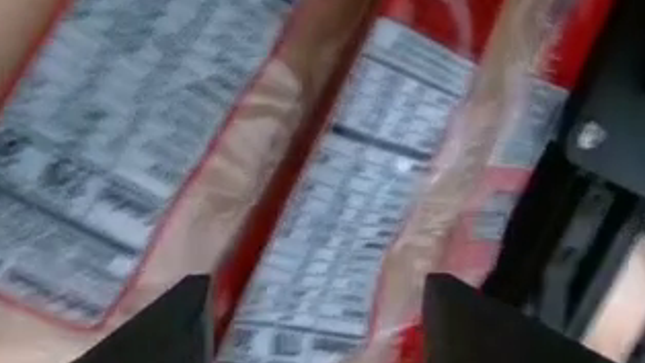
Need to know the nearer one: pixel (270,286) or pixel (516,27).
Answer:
pixel (270,286)
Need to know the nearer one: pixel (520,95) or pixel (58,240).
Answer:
pixel (58,240)
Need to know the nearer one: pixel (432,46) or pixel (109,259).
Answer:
pixel (109,259)
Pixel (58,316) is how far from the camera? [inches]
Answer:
6.3
